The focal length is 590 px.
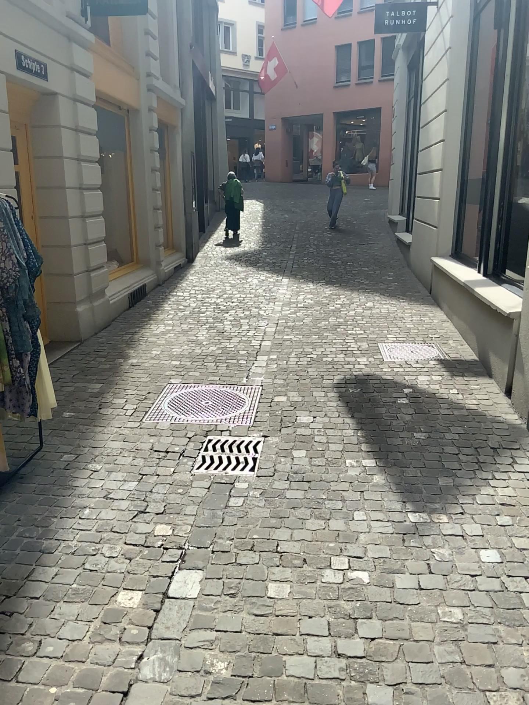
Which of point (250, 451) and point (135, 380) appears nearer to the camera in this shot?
point (250, 451)

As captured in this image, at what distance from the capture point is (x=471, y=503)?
3.02 metres

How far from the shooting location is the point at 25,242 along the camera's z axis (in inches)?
128

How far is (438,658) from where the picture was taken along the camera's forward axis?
2.02m

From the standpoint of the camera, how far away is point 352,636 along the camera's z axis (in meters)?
2.13

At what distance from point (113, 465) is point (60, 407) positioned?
1072 mm

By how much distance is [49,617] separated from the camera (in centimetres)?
222

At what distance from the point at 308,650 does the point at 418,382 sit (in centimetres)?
315

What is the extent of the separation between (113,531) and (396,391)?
8.80 ft

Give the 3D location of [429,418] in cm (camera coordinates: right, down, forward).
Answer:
(118, 53, 417)

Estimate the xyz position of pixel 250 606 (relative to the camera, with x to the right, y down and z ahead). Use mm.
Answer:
(-49, 1020, 2289)

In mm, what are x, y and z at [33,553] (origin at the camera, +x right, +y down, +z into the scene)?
(-1023, 928, 2605)

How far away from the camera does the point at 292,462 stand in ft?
11.7

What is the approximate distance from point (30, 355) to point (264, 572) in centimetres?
184

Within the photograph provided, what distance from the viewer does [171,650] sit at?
2.06m

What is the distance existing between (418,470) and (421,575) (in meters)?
1.00

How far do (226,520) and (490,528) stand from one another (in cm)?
127

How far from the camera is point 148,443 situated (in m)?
3.82

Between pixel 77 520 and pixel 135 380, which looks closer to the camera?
pixel 77 520

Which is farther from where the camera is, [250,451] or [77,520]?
[250,451]

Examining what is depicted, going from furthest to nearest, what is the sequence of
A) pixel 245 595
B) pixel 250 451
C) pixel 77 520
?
pixel 250 451
pixel 77 520
pixel 245 595

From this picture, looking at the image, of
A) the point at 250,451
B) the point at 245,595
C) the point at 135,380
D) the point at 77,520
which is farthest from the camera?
the point at 135,380

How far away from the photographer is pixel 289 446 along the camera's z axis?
379 centimetres
